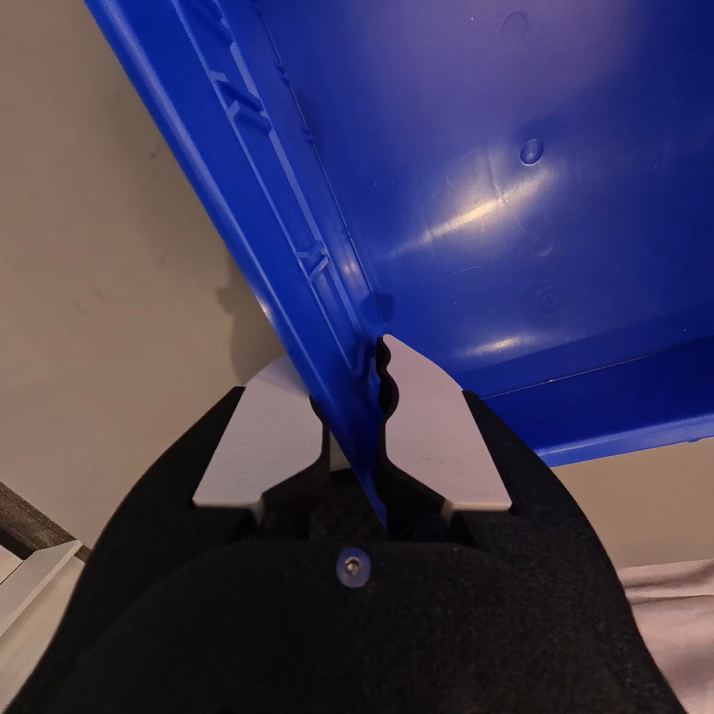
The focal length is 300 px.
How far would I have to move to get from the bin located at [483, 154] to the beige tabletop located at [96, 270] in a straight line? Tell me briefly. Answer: I'd say 22.8 cm.
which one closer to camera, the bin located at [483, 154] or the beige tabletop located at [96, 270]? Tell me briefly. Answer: Pretty sure it's the bin.
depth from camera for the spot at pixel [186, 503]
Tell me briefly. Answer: That's 6.2 cm.
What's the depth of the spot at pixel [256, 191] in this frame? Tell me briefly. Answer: It's 8.5 cm away.
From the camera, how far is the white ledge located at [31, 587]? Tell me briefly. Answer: I'd say 153.5 cm.
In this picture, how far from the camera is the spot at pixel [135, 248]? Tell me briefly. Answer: The spot at pixel [135, 248] sits about 17.6 cm away.
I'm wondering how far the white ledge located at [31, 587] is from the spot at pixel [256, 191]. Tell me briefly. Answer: It's about 250.7 cm.
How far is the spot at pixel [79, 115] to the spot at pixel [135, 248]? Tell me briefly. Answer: Roughly 6.2 cm in a straight line.
